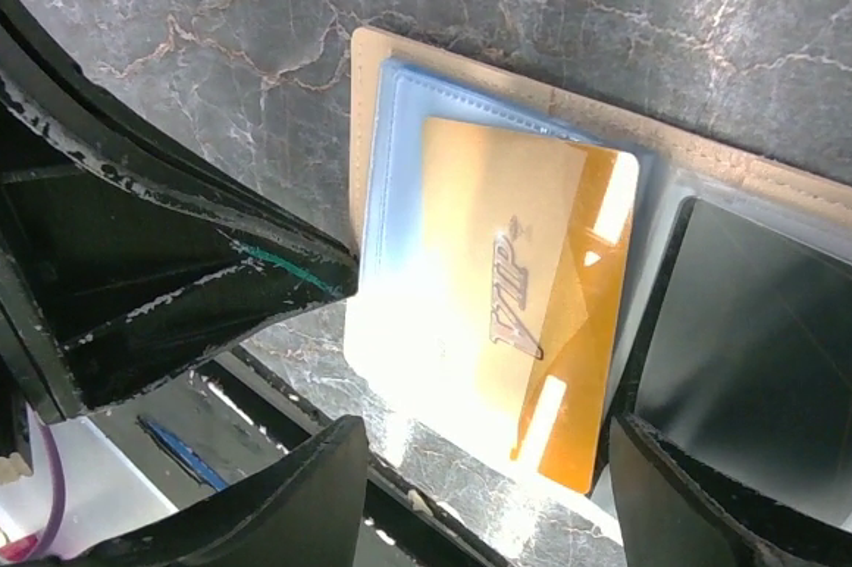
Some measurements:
<question>Give me the side offset to the black card at (x=801, y=353), measured from the fingertips. Measure in centimeters.</question>
<answer>right 6.0 cm</answer>
